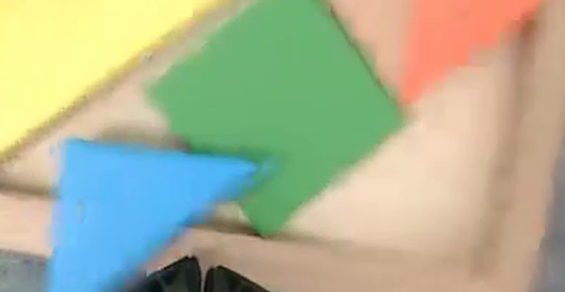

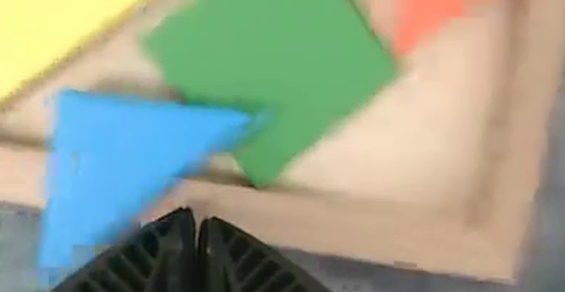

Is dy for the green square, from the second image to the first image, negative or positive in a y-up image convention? negative
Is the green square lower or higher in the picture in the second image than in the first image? higher
